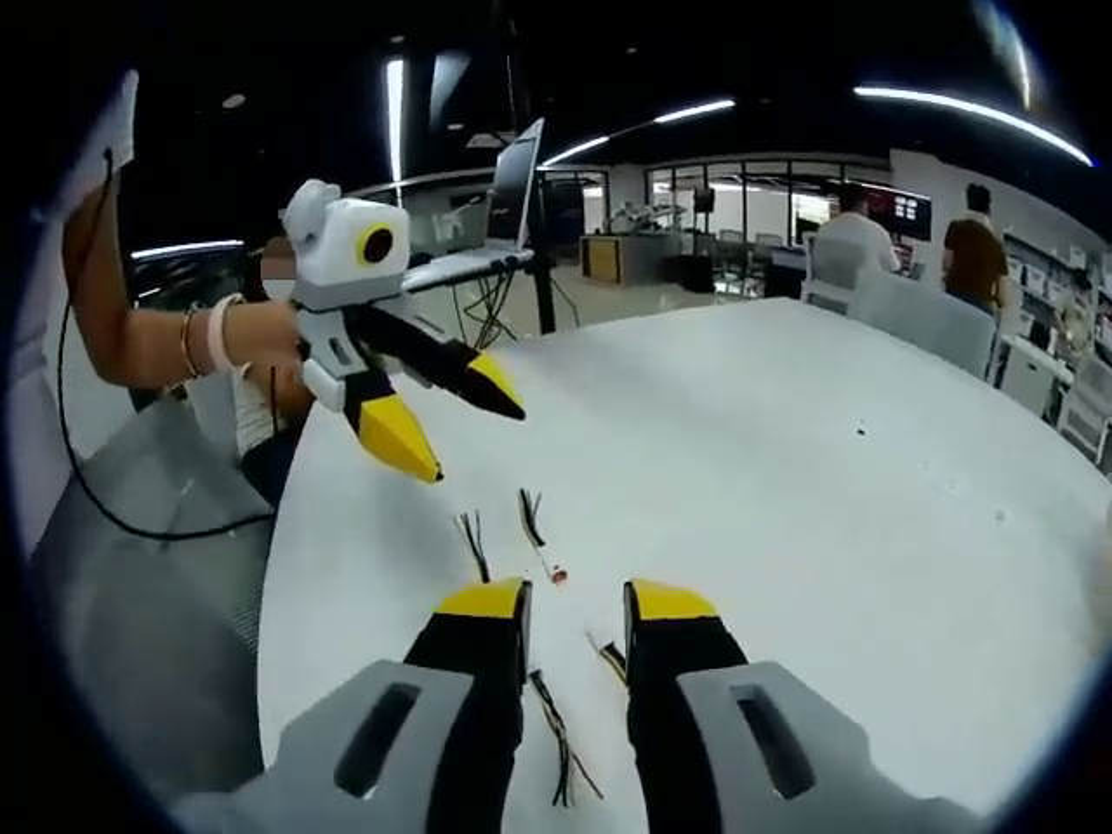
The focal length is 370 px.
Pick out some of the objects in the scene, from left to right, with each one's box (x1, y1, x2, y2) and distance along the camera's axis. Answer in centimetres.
laptop: [401, 118, 544, 292]; 58.4 cm
wooden desk: [580, 235, 678, 285]; 426.0 cm

